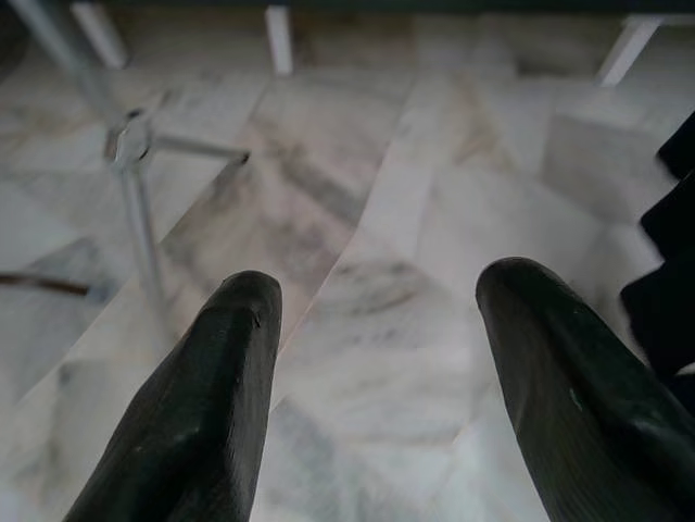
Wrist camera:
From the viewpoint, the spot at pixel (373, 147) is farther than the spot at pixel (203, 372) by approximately 86 centimetres.
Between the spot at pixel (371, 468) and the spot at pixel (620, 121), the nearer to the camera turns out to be the spot at pixel (371, 468).
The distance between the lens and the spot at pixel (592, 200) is 87 centimetres.
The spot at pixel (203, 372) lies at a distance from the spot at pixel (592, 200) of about 96 centimetres.
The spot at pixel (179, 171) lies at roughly 89 centimetres from the camera.
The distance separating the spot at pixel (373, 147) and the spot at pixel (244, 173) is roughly 27 centimetres.
